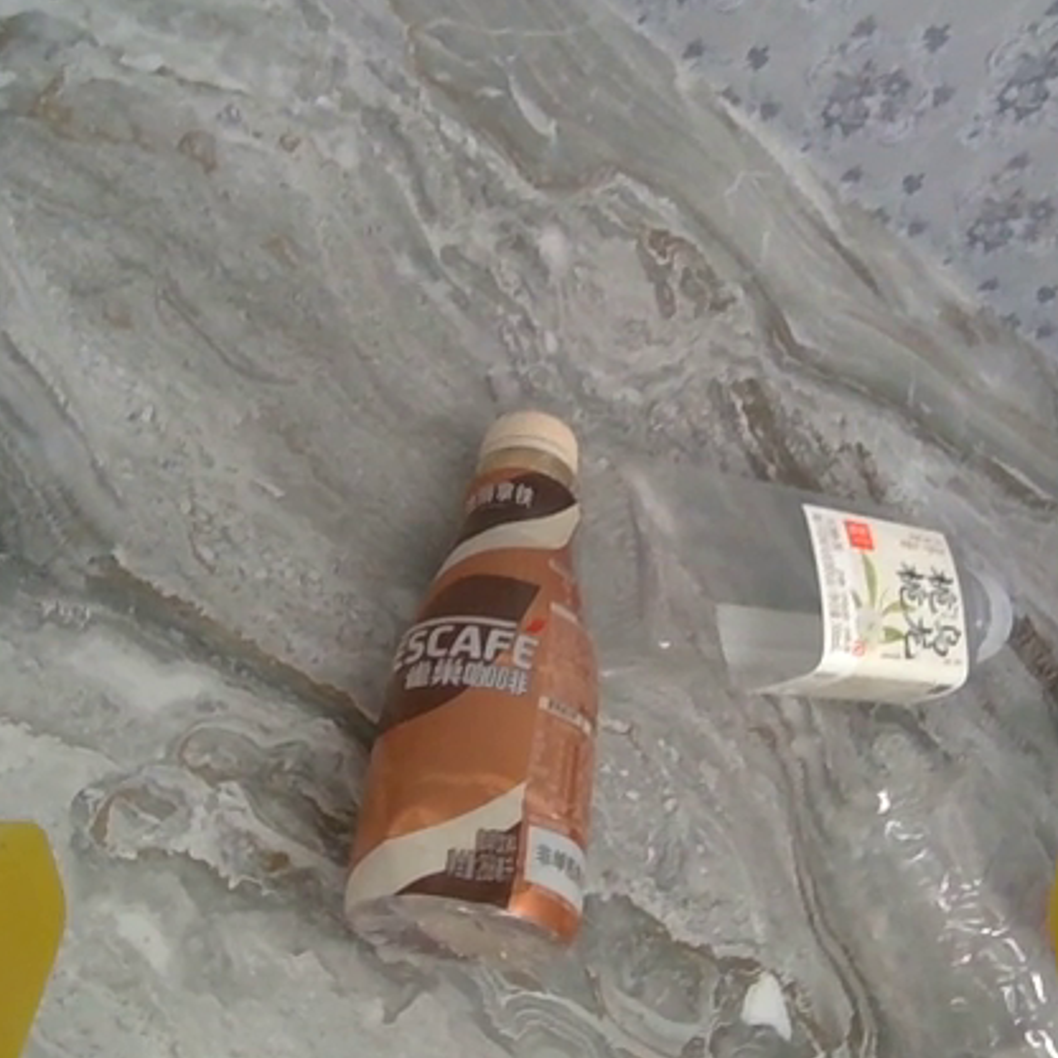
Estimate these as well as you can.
### Across the image, toward the white label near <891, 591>, which way does the brown bottle need to go? Left or right?
right

### Given that the white cap near <530, 428> won't move, must the white label go left or right to reach it?
left

### Quick one: is the white label farther from the lens than the brown bottle, or closer?
farther

### is the brown bottle more than 3 centimetres across
(Y/N)
Y

### In the image, should the brown bottle move up or down to reach the white cap near <530, 428>?
up

### in the picture, is the brown bottle down or up relative to the white label?
down

